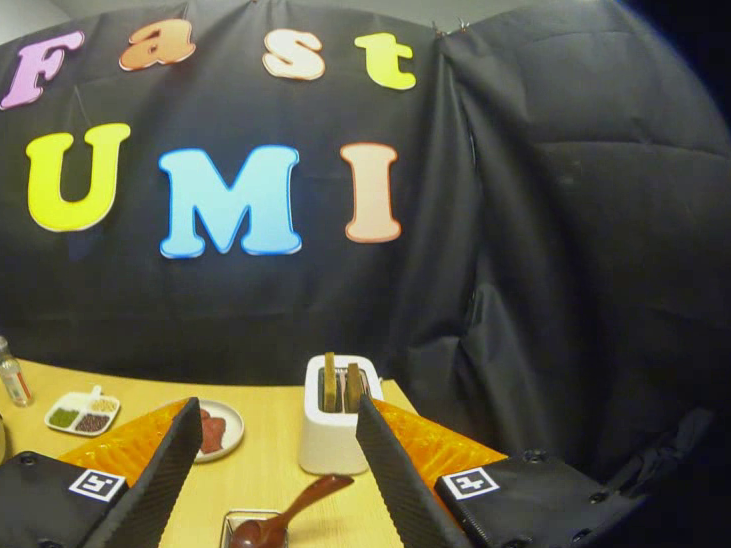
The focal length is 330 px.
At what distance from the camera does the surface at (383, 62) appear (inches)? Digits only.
33.9
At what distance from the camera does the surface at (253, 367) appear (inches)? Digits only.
31.9
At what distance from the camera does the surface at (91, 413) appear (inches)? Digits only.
16.8
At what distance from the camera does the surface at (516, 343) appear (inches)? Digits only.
33.7
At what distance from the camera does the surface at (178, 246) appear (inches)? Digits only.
27.0
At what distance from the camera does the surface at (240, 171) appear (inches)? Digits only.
28.6
